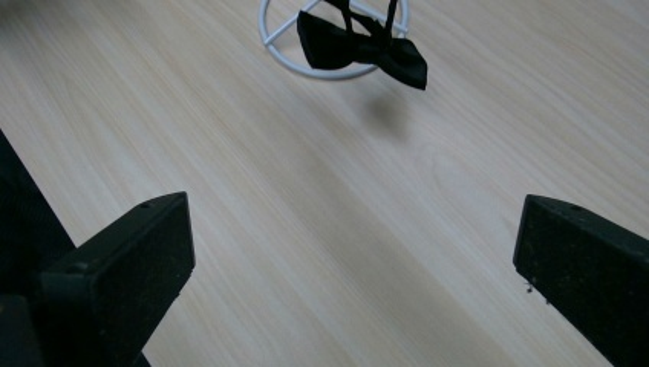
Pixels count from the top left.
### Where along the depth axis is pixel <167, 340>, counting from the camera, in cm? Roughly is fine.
23 cm, roughly.

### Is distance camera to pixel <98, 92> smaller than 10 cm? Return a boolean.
False

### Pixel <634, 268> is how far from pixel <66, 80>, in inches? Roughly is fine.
Somewhere around 15 in.

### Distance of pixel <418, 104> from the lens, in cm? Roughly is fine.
27 cm from the camera.

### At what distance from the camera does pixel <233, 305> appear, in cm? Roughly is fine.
About 24 cm from the camera.

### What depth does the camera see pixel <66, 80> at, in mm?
Looks like 299 mm.

